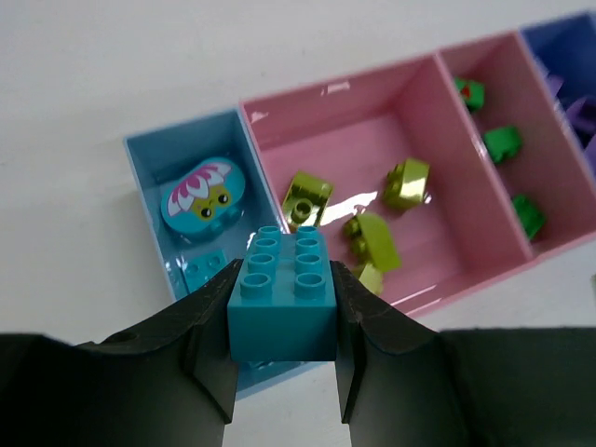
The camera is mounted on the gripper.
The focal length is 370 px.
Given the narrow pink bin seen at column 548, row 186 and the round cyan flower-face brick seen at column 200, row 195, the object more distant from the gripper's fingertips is the narrow pink bin.
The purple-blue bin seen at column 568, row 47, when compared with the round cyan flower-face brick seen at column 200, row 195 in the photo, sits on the right.
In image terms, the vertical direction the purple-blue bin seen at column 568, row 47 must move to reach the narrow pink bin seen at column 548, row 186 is down.
